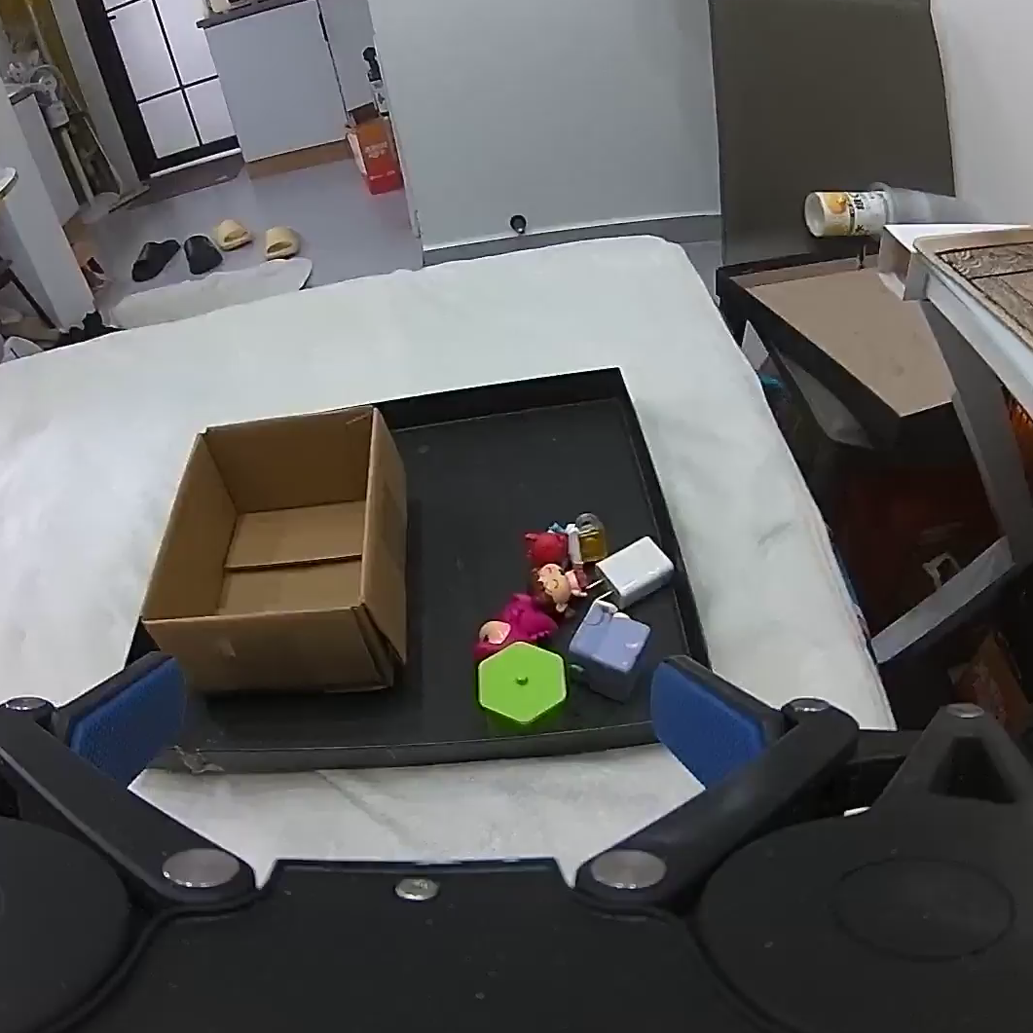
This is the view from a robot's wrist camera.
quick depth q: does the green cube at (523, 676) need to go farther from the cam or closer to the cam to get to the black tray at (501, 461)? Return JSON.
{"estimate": "farther"}
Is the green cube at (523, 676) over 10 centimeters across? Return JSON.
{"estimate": false}
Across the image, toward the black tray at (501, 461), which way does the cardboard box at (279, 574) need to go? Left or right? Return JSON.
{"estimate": "right"}
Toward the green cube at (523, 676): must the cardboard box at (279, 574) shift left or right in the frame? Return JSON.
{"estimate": "right"}
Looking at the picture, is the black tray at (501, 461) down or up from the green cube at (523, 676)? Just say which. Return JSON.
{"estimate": "up"}
